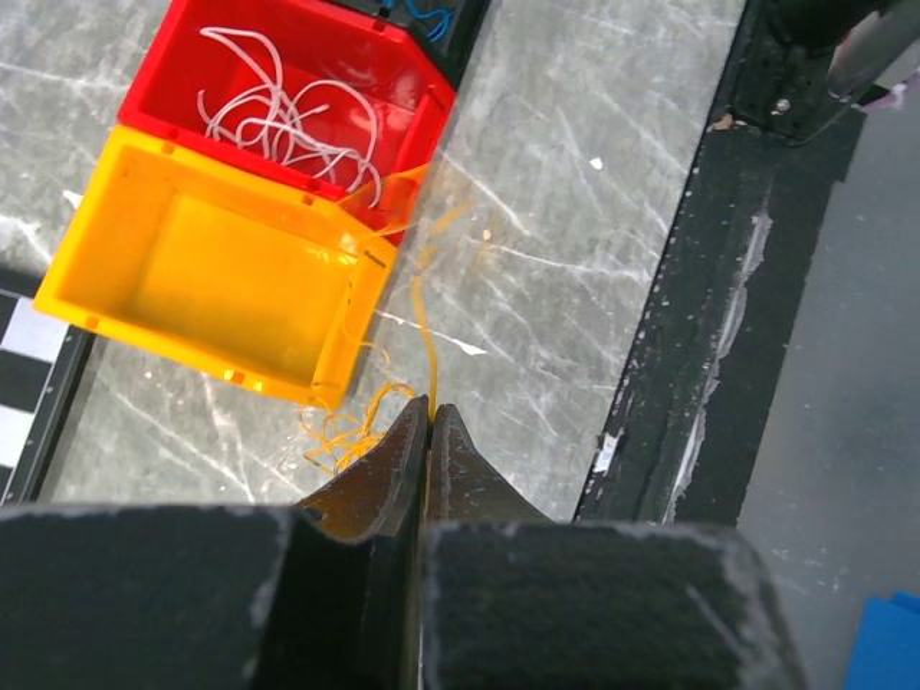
grip width for the yellow plastic bin (cm):
11.8
straight-line distance the chessboard at x=43, y=351 to the yellow plastic bin at x=235, y=273 (cm):
13.2
